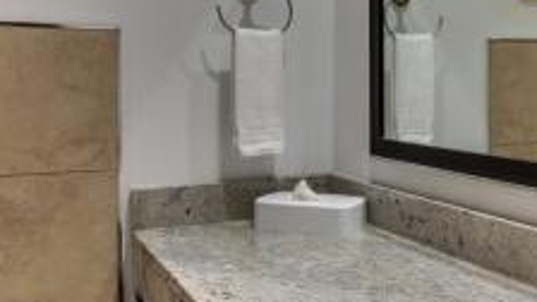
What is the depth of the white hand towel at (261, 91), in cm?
161.9
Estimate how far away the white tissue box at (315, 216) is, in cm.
153.5
